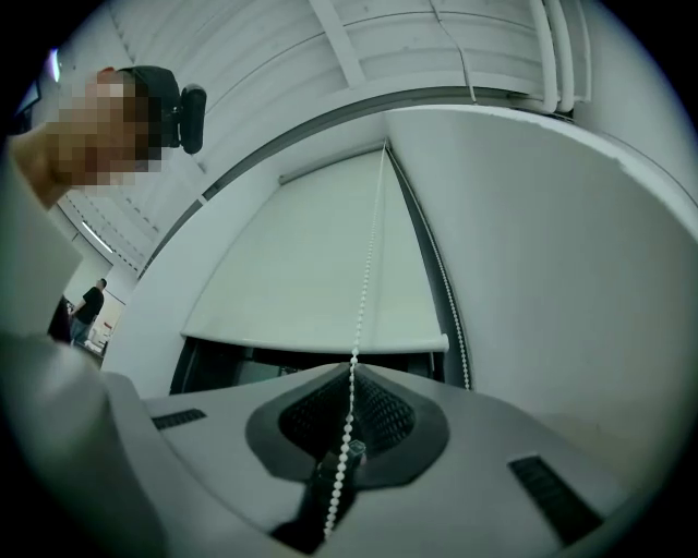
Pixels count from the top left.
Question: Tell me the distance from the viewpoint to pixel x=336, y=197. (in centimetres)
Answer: 54.7

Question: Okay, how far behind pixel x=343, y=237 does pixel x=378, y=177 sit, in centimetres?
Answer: 16.7

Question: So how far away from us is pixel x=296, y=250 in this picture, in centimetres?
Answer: 42.3

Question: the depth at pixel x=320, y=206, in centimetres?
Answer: 54.2

